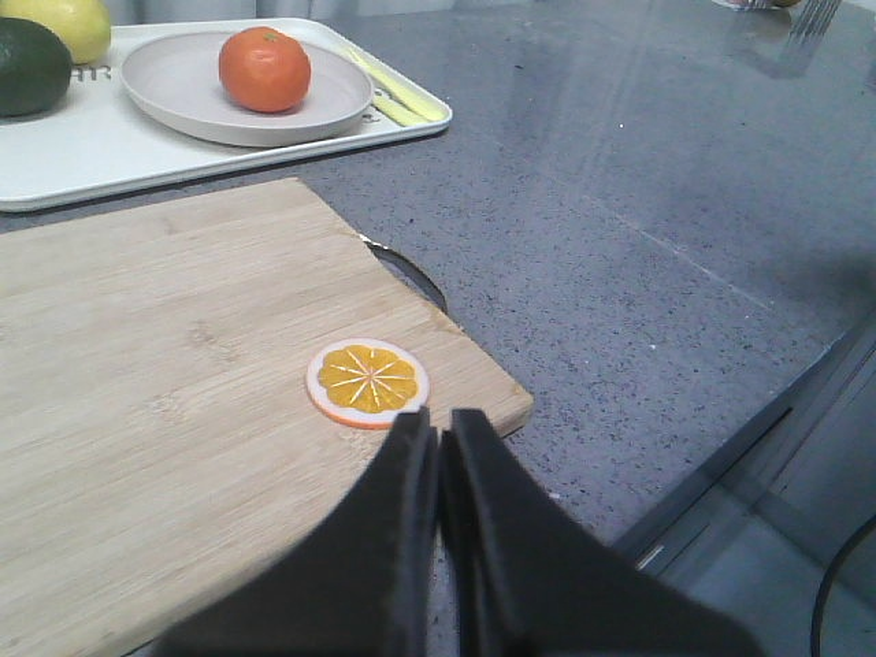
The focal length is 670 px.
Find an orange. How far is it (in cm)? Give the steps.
Position in the image: (263, 62)
Opposite edges: (219, 69), (310, 69)
Span in pixels = 310 - 219 = 91 px
Real span ≈ 6.9 cm
Distance = focal length * real span / span in pixels = 670 * 6.9 / 91 = 50.8 cm
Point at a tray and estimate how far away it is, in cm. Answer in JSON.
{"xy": [92, 149], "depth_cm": 46.9}
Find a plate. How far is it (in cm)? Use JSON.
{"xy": [171, 74], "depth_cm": 58.4}
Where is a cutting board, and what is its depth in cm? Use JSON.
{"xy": [169, 452], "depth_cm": 27.5}
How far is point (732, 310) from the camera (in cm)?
45.2
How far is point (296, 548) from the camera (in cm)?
7.6
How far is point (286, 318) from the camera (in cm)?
34.9
